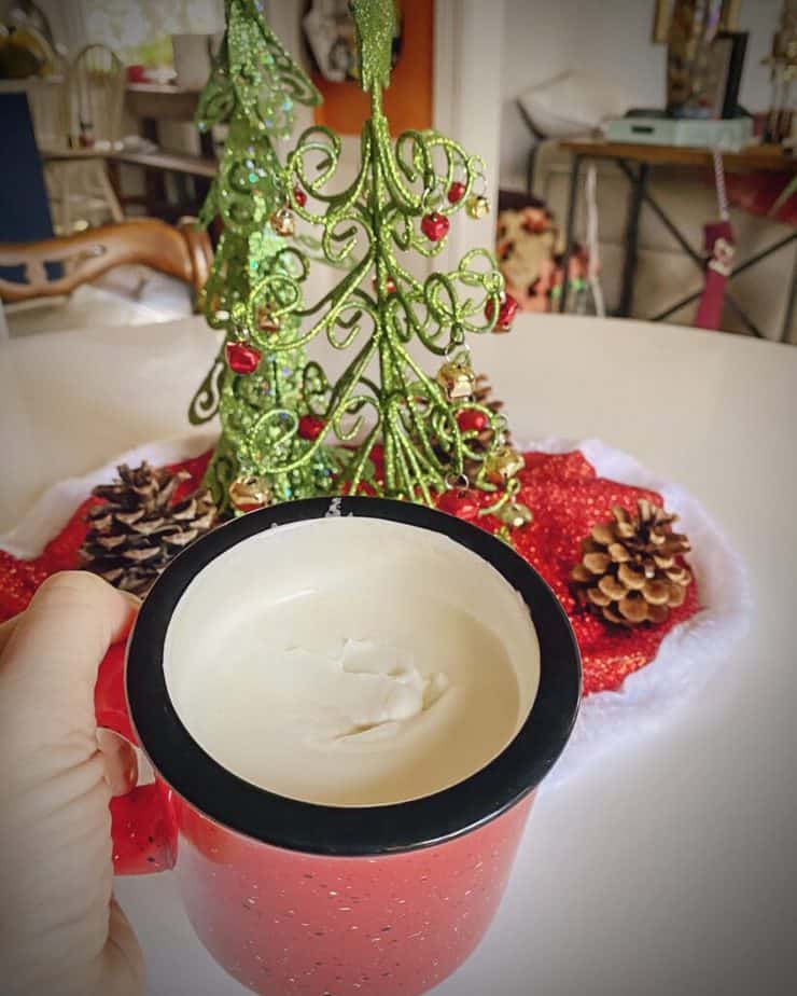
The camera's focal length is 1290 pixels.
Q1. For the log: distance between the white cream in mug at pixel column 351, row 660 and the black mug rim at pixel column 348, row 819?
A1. about 64 millimetres

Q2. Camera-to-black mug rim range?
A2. about 254 millimetres

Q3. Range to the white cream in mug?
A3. about 314 millimetres

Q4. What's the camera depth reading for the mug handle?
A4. about 290 millimetres

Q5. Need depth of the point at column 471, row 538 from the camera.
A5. about 319 millimetres

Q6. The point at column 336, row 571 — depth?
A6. about 333 millimetres

